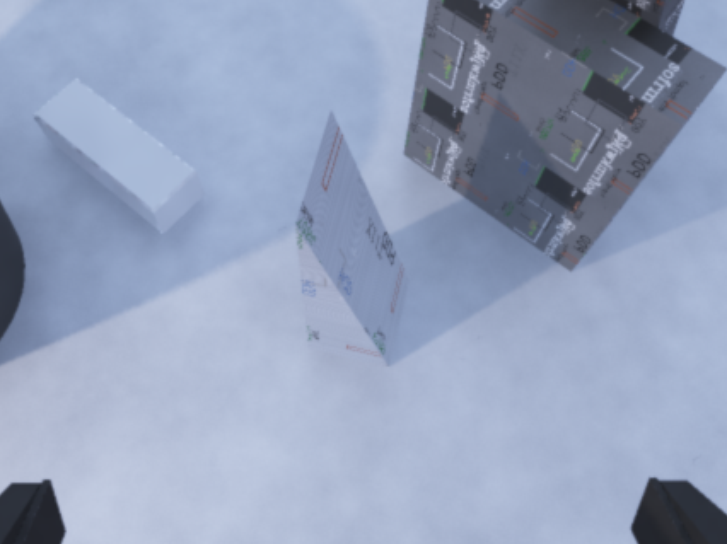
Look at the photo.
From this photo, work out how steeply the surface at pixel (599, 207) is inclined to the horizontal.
90 deg

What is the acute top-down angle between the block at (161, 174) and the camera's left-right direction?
40 deg

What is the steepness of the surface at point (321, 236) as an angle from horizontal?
72 deg

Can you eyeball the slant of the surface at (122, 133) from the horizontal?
0 deg

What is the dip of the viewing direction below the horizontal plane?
65 deg

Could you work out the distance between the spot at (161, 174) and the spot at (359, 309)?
146 mm

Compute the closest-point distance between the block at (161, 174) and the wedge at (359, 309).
86 mm

